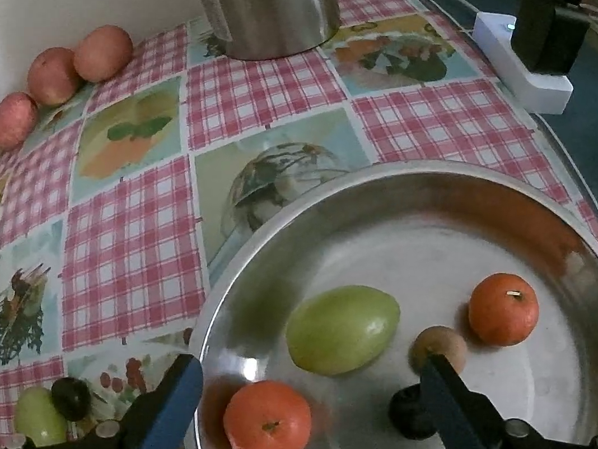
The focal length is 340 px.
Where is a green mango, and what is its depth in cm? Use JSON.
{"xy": [342, 329], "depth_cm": 14.4}
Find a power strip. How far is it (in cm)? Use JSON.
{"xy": [541, 90], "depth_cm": 19.2}
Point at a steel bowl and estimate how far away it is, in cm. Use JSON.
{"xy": [423, 170], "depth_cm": 16.6}
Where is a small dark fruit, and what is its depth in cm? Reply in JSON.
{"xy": [409, 413], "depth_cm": 13.9}
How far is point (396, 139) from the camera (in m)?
0.216
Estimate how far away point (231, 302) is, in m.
0.161
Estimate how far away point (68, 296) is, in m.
0.211
